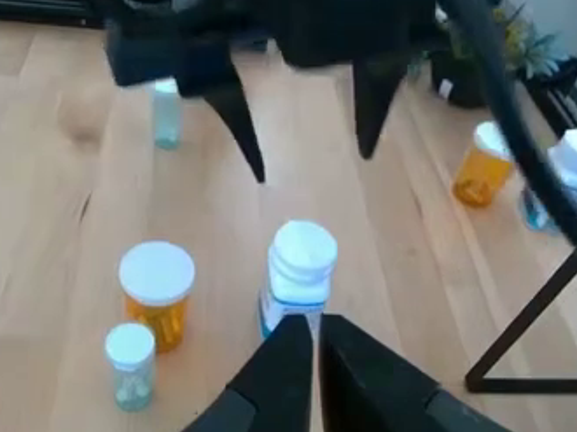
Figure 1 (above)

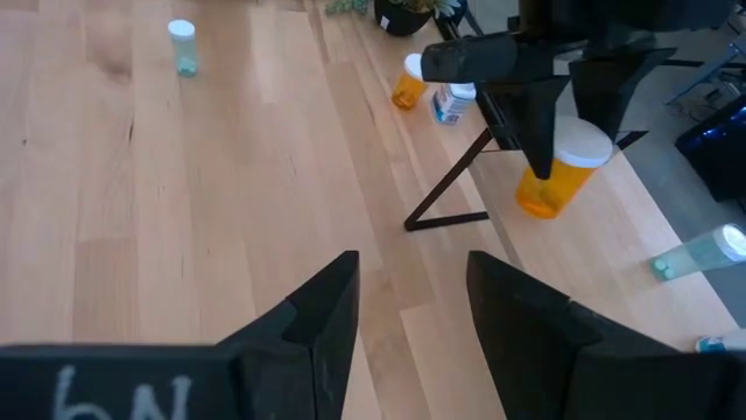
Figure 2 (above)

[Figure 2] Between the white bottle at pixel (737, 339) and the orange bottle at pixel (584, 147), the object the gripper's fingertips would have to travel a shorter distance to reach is the orange bottle.
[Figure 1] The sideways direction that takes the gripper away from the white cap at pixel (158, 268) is right.
